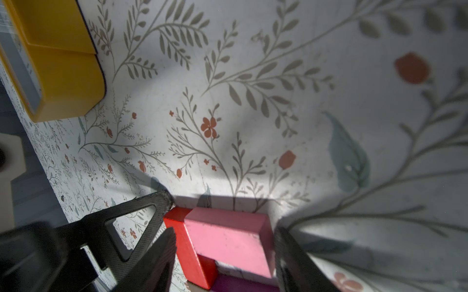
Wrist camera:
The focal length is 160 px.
The gripper-frame move from the fingertips to the purple block seen at column 236, row 282 is seven millimetres to the right, fifty-seven millimetres down and five millimetres forward.
From the fingertips, the distance to the pink block seen at column 231, row 236 comes to two millimetres.
Lining my fingers up with the red block seen at column 199, row 267 takes a sideways move of twenty-three millimetres to the left.
The forward distance from the fingertips along the gripper's pointing direction to the red block seen at column 199, row 267 is twelve millimetres.
For pointing at the red block seen at column 199, row 267, the required shift in the wrist image is down.
